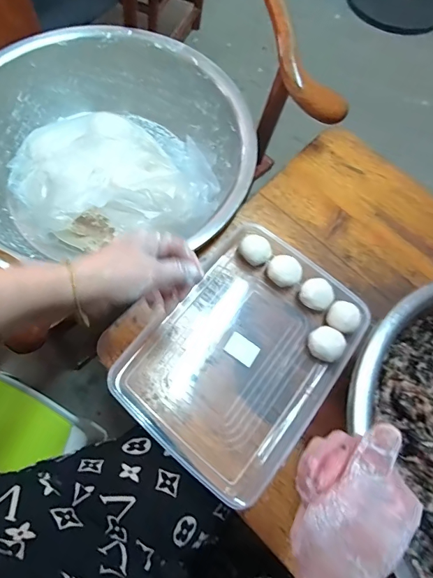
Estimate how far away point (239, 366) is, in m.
0.49
